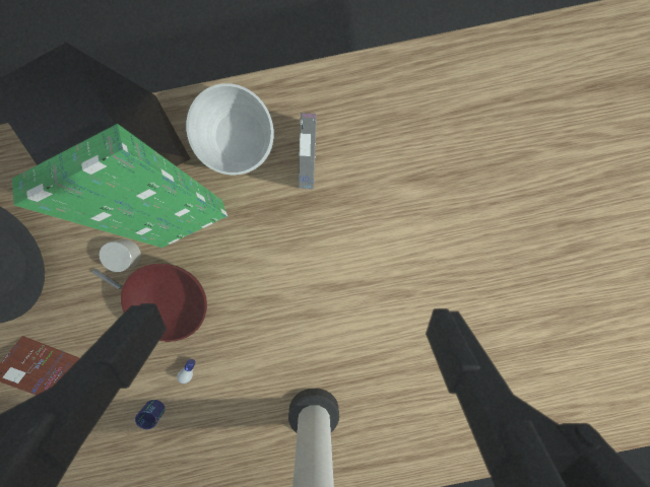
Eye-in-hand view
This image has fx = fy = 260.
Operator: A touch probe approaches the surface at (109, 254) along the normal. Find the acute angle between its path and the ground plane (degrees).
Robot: 90 deg
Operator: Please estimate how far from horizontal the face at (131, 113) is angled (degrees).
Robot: 90 deg
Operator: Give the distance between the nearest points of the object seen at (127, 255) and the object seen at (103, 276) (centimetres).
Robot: 2.5 cm
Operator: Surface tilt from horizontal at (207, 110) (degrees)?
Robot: 70 deg
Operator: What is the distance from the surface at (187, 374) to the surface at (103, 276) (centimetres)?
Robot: 20.5 cm
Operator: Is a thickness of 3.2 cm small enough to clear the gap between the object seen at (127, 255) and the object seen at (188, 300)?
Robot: No
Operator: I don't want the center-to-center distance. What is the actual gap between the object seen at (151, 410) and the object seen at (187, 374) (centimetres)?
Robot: 6.8 cm
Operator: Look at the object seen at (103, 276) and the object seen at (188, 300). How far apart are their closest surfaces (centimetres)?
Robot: 2.9 cm
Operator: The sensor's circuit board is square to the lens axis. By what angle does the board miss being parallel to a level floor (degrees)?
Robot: 12 deg
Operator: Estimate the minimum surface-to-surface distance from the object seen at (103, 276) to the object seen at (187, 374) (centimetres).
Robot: 15.8 cm
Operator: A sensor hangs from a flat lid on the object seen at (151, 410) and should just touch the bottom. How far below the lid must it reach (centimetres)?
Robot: 2.0 cm
